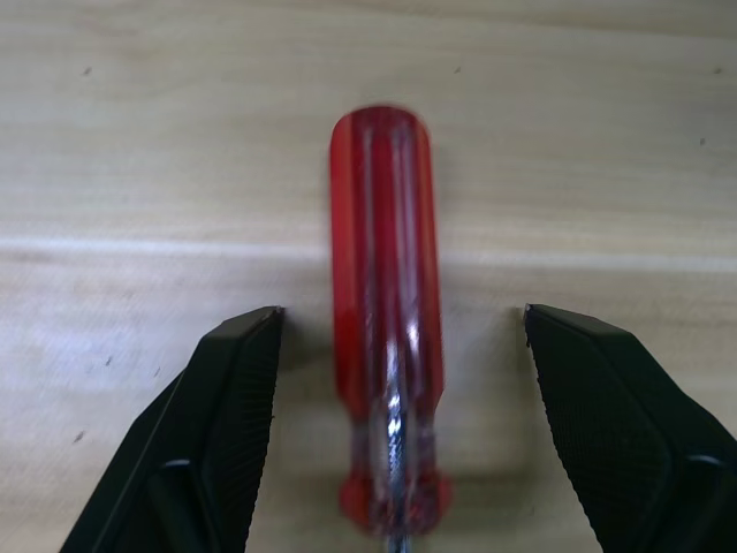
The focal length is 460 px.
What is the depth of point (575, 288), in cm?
10.9
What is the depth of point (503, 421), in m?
0.101
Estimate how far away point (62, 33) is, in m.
0.114
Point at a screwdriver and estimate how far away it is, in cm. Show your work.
Location: (387, 346)
Edge pixels: (333, 331), (440, 327)
Apparent size = √((440 - 333)² + (331 - 327)²) = 107 px
Actual size ≈ 2.2 cm
Depth = focal length × actual size / apparent size = 460 × 2.2 / 107 = 9.5 cm
